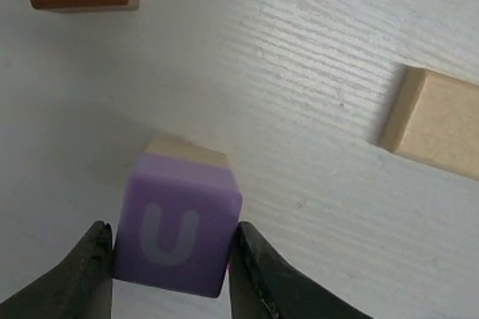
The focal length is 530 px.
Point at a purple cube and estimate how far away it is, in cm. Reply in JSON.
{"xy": [181, 200], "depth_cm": 13.5}
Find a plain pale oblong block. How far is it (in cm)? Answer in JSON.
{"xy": [459, 126], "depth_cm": 17.0}
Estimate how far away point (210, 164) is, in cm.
16.5
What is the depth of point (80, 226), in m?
0.199
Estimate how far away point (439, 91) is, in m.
0.168
